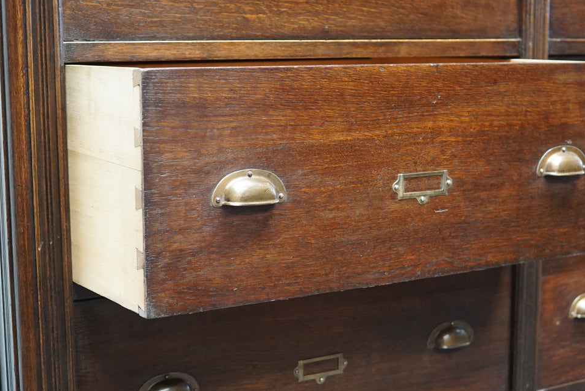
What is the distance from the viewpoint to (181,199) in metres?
0.75

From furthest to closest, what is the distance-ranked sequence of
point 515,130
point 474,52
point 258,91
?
point 474,52 → point 515,130 → point 258,91

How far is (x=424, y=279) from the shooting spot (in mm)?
1134

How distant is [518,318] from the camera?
1.20m

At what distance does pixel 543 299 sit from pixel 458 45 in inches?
14.7

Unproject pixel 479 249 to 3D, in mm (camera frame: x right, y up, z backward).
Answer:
(188, -55, -919)

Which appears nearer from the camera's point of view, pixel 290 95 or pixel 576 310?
pixel 290 95

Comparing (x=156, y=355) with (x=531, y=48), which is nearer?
(x=156, y=355)

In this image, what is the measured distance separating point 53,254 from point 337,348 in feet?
1.16

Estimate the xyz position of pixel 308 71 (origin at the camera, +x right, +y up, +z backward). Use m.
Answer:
(0.01, 0.11, -0.80)

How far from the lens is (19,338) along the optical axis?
2.92 feet

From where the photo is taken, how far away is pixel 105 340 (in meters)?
0.93

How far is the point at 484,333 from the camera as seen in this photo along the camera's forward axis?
1183 millimetres

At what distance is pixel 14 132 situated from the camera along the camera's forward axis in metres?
0.86

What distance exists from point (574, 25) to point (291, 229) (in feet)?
1.92

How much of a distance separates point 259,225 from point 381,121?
0.15 meters

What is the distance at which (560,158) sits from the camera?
0.94m

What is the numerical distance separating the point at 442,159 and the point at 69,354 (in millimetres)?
413

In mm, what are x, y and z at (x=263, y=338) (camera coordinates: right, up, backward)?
(-32, -159, -1016)

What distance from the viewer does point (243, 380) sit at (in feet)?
3.31

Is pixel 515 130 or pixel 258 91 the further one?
pixel 515 130

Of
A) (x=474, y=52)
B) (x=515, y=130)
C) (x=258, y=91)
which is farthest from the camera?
(x=474, y=52)

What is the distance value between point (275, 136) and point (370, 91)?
0.34 ft
